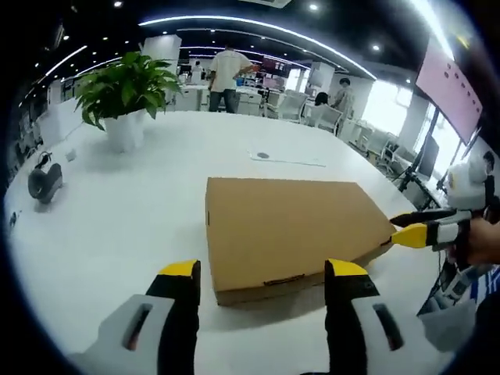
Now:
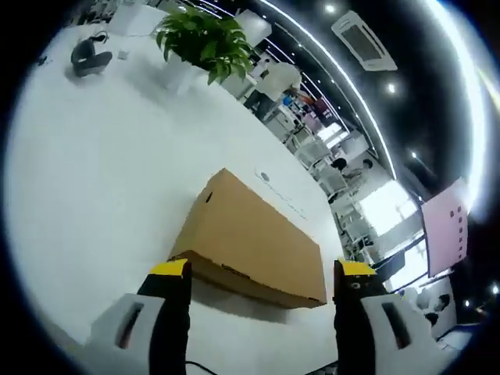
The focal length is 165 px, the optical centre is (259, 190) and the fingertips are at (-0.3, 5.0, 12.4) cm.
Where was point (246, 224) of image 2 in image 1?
[265, 218]
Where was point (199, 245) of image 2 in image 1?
[225, 278]
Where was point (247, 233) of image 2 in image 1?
[271, 226]
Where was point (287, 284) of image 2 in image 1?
[350, 249]
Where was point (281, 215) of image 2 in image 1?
[297, 180]
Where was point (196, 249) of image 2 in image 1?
[224, 286]
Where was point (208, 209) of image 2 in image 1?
[213, 232]
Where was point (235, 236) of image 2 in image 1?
[260, 239]
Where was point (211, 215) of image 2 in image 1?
[220, 235]
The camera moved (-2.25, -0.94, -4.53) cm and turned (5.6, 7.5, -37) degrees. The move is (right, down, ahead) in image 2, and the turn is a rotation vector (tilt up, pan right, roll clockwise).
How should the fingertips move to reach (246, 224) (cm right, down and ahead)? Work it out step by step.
Same point in image 1: (265, 218)
Lens distortion: small
With the camera's turn undone = (265, 218) rotated by (-5.6, -7.5, 37) degrees = (221, 225)
Shift in x = 221 - 246 = -25 px
Pixels from centre = 221 - 259 = -38 px
Depth = (focal length · move right - pixels from centre · move ahead) / shift = (165 · (-2.25) - (-38) · (-4.53)) / (-25) = (-371.25 - 172.14) / (-25) = -543.39 / (-25) = 21.7 cm
Right of the camera = (x - centre x) · depth / focal length = (246 - 259) · 21.7 / 165 = -1.7 cm
Down from the camera = (y - centre y) · depth / focal length = (224 - 190) · 21.7 / 165 = 4.5 cm
From the fingertips = (right, down, depth) - fingertips = (-1.7, 4.5, 21.7) - (-0.3, 5.0, 12.4) = (-1.4, -0.5, 9.3) cm
Between the fingers? no
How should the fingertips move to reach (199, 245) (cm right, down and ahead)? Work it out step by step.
Same point in image 1: (225, 278)
Lens distortion: large, but it mostly cancels out here
With the camera's turn undone = (225, 278) rotated by (-5.6, -7.5, 37) degrees = (143, 254)
Shift in x = 143 - 199 = -56 px
Pixels from centre = 143 - 259 = -116 px
Depth = (focal length · move right - pixels from centre · move ahead) / shift = (165 · (-2.25) - (-116) · (-4.53)) / (-56) = (-371.25 - 525.48) / (-56) = -896.73 / (-56) = 16.0 cm
Right of the camera ≈ -6.4 cm
Down from the camera ≈ 5.9 cm
From the fingertips = (right, down, depth) - fingertips = (-6.4, 5.9, 16.0) - (-0.3, 5.0, 12.4) = (-6.1, 0.9, 3.6) cm
Between the fingers? no
